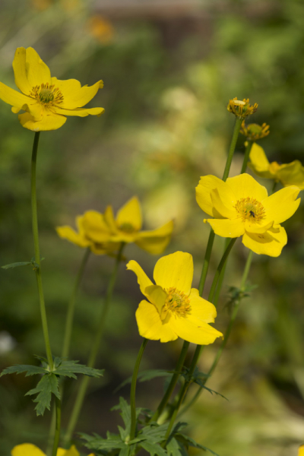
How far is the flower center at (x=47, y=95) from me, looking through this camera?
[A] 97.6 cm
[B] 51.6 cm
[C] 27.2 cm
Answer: [C] 27.2 cm
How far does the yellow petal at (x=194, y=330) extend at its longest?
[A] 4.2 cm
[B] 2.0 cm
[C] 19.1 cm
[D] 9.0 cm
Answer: [B] 2.0 cm
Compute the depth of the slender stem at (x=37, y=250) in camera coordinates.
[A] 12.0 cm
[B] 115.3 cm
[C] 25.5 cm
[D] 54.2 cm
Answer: [C] 25.5 cm
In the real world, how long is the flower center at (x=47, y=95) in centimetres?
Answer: 1.3 cm
